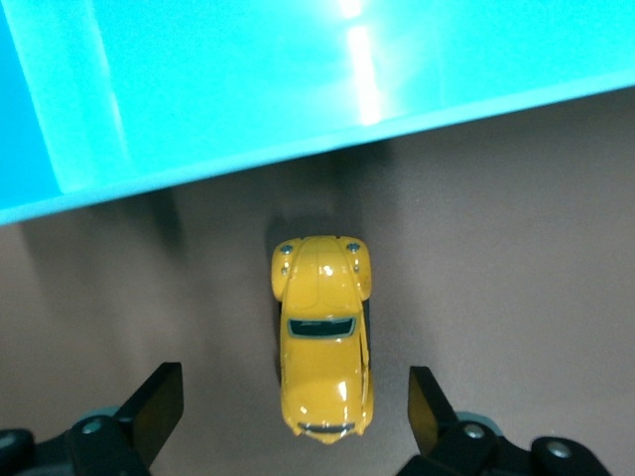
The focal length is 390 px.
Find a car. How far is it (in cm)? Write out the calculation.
Position in the image: (322, 332)
Endpoints: (320, 236), (324, 442)
Span in pixels = √((324 − 320)² + (442 − 236)²) = 206 px
True span ≈ 9.8 cm
Distance = focal length × true span / span in pixels = 390 × 9.8 / 206 = 18.6 cm
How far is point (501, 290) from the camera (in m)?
0.198
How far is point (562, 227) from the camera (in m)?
0.192
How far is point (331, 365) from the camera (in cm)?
17.1
